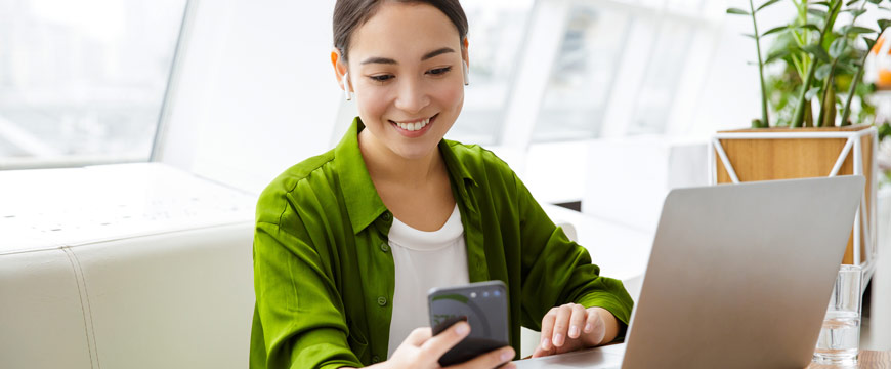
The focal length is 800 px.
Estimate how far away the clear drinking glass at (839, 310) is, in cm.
108.7
